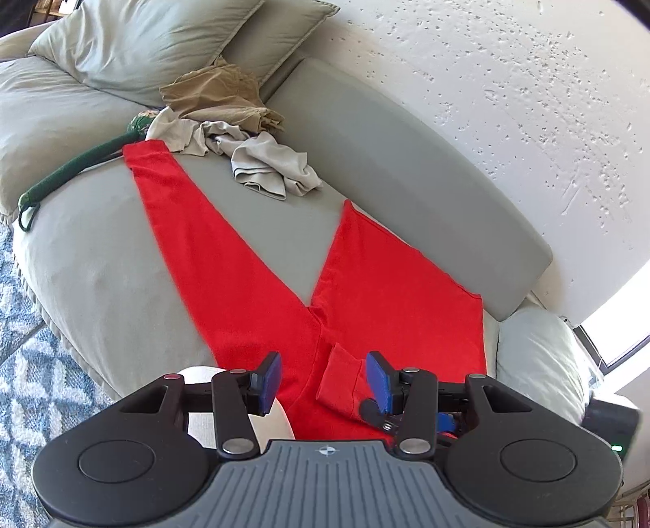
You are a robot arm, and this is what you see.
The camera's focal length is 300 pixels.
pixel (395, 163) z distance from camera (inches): 26.9
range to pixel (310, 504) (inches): 1.7
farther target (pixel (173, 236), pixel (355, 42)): pixel (355, 42)
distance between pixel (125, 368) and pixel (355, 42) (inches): 36.6
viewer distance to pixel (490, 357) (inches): 23.2
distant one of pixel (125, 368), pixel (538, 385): pixel (538, 385)
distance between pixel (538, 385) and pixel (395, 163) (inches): 24.3
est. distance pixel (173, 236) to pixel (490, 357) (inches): 25.4
